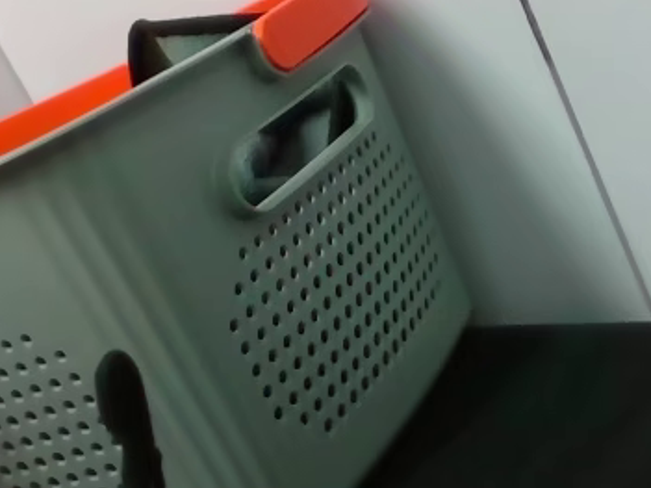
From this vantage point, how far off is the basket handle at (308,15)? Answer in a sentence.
The camera is separated from the basket handle at (308,15) by 46 centimeters.

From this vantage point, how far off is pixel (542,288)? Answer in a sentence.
The camera is separated from pixel (542,288) by 56 centimeters.

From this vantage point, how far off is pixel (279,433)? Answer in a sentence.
The camera is separated from pixel (279,433) by 44 centimeters.

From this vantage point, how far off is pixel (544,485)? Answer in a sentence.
The camera is separated from pixel (544,485) by 42 centimeters.

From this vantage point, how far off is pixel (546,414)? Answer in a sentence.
The camera is separated from pixel (546,414) by 46 centimeters.

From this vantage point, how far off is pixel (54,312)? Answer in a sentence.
The camera is separated from pixel (54,312) by 41 centimeters.

